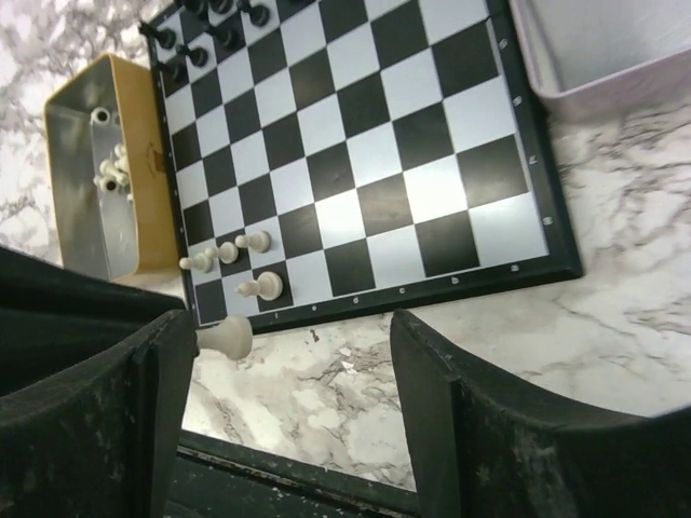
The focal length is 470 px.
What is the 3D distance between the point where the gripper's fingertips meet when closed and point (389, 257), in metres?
0.140

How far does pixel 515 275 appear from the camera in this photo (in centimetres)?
24.6

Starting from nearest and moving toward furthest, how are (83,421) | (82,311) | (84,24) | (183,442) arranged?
1. (83,421)
2. (82,311)
3. (183,442)
4. (84,24)

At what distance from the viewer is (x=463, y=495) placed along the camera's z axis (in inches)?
3.19

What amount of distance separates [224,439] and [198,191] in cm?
20.2

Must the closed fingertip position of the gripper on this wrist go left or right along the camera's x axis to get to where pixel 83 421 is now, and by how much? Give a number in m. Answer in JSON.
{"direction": "left", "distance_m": 0.025}

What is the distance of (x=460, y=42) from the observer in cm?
25.9

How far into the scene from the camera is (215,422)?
37.7 centimetres

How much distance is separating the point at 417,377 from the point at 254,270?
23.6 centimetres

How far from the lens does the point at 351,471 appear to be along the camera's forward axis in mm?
314

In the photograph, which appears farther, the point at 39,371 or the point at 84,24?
the point at 84,24

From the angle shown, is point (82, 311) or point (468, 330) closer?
point (82, 311)

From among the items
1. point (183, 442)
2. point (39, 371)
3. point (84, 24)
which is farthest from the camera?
point (84, 24)

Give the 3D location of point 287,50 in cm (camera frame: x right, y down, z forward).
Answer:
(-4.0, -14.2, 31.6)

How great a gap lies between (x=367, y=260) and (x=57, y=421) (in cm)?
23.0

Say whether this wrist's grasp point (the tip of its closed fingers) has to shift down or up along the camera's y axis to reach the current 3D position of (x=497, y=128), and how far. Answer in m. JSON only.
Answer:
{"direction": "up", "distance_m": 0.087}

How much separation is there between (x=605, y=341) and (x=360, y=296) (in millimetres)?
130

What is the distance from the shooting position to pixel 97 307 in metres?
0.154

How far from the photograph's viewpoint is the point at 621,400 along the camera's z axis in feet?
0.780

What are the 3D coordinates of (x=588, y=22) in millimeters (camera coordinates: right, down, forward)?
(120, -117, 241)

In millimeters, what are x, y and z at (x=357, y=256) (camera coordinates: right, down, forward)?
(7, -2, 291)

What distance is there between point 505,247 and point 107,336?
0.192 metres

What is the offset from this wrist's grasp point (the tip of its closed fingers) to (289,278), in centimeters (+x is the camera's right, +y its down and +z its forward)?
(-2.1, -0.6, 16.9)

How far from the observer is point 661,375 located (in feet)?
0.753

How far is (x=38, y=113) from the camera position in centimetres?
52.3

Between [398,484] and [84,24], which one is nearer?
[398,484]

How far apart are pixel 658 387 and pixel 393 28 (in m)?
0.234
